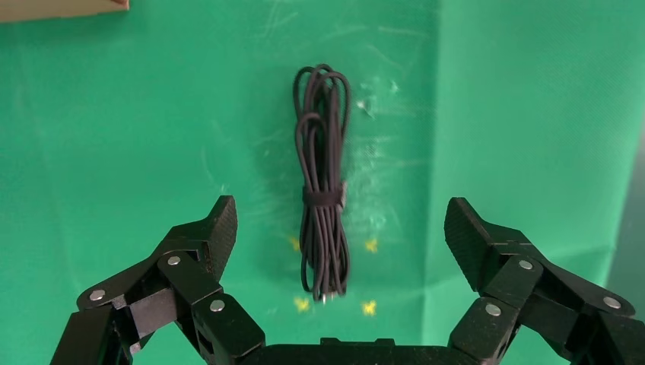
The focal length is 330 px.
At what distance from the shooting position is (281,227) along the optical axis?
0.240m

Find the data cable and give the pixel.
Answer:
(322, 204)

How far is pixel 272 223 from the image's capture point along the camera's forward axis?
0.239m

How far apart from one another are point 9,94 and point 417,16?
0.864 ft

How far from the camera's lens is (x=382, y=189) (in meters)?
0.238

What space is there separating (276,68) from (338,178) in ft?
0.268

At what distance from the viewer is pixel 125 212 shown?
23.4cm

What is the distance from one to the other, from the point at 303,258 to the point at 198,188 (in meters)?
0.089

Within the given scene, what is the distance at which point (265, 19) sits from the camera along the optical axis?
0.205 m

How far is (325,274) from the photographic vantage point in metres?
0.233

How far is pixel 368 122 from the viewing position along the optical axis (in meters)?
0.226

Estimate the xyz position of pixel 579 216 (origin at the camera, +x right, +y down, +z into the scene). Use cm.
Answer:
(19.4, 2.3, 24.8)

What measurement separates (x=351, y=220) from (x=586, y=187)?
0.577 feet

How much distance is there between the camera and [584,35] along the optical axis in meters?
0.219

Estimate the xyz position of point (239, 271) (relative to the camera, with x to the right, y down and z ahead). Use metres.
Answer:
(-0.063, 0.064, 0.248)
